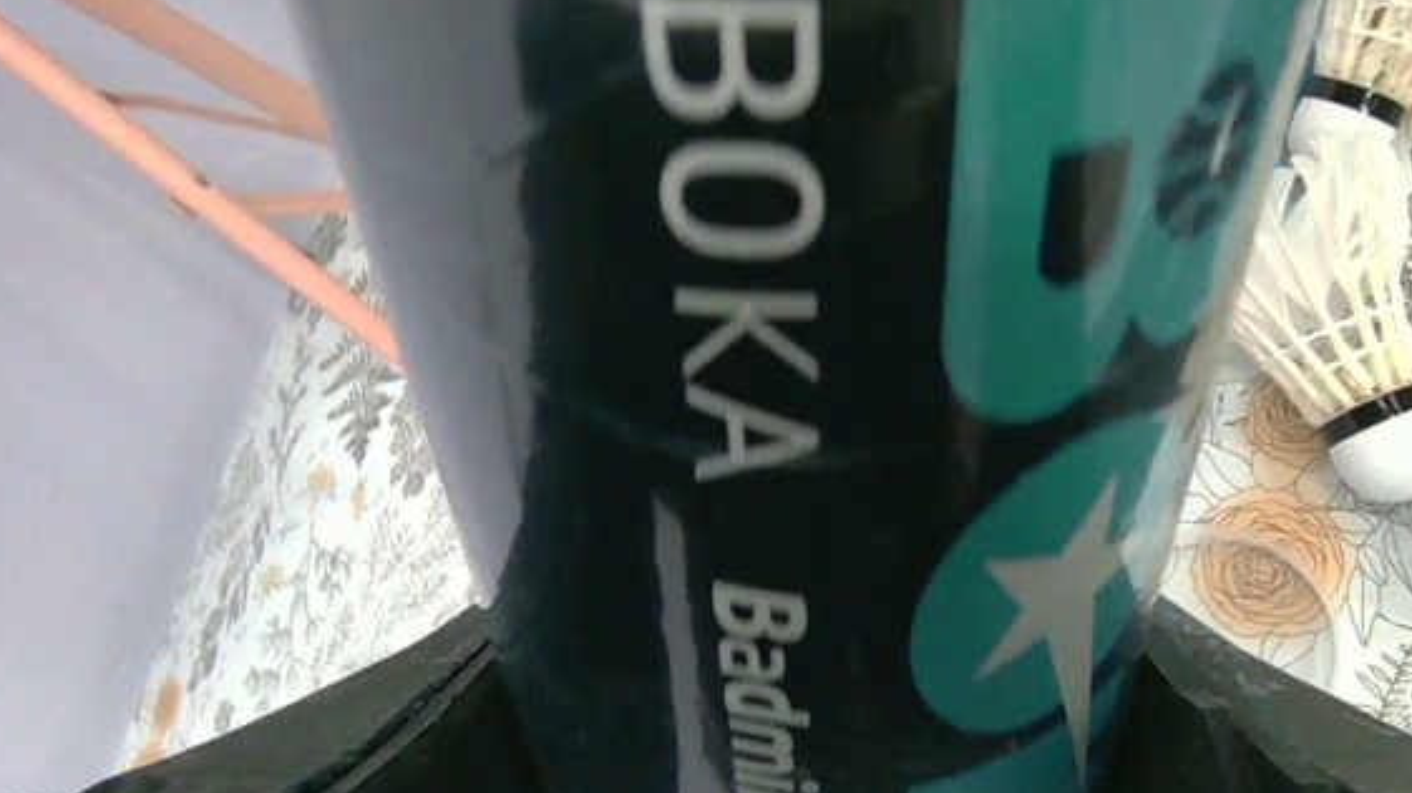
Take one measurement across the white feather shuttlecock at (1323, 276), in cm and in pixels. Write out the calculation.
Physical span: about 8.2 cm
Edges: (1303, 155), (1361, 495)
Apparent span = sqrt((1361 - 1303)^2 + (495 - 155)^2) = 345 px
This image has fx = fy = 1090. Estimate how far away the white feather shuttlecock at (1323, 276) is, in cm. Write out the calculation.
Distance = focal length * physical span / apparent span = 1090 * 8.2 / 345 = 25.9 cm
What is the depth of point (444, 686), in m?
0.100
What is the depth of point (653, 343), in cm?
6.6
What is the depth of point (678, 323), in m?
0.064
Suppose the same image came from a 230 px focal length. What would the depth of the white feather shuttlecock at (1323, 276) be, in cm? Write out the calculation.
Distance = focal length * physical span / apparent span = 230 * 8.2 / 345 = 5.5 cm
